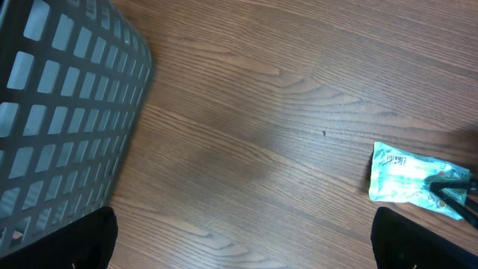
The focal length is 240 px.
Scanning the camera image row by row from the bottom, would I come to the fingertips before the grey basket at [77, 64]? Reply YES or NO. YES
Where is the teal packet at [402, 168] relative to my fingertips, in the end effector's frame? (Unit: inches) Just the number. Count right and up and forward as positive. (+8.9, -4.7, +8.4)
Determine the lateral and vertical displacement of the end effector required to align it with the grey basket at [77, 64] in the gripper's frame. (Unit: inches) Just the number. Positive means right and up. (-5.8, +1.3)
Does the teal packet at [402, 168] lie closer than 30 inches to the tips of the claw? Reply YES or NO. YES
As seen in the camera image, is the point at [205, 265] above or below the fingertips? below
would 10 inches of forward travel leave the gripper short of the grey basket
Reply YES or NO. NO
